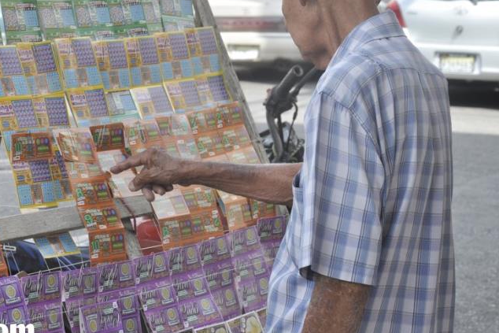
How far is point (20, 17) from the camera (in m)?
3.018
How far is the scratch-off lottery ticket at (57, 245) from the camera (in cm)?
292.0
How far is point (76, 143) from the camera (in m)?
2.955
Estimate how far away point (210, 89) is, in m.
3.490
